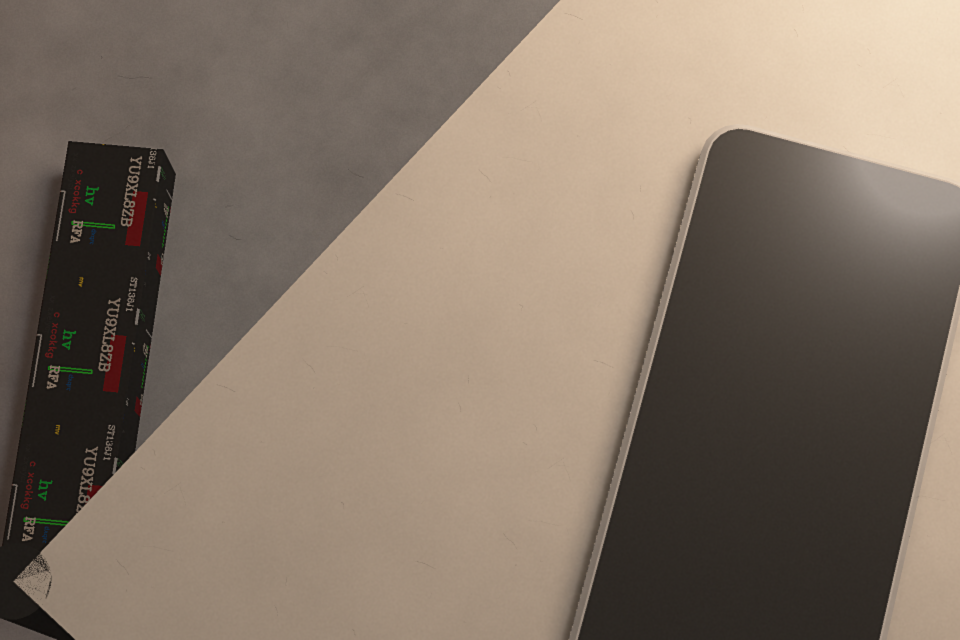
**Checking: how far is the box @ (91, 335) from my camera right now in m? Digits only.**
0.805

**What's the z-distance of pixel (486, 513) from the camera in m? Digits only.**
0.457

**What is the distance between the box @ (91, 335) and pixel (158, 234), measured point to point in m? Digits only.**
0.061

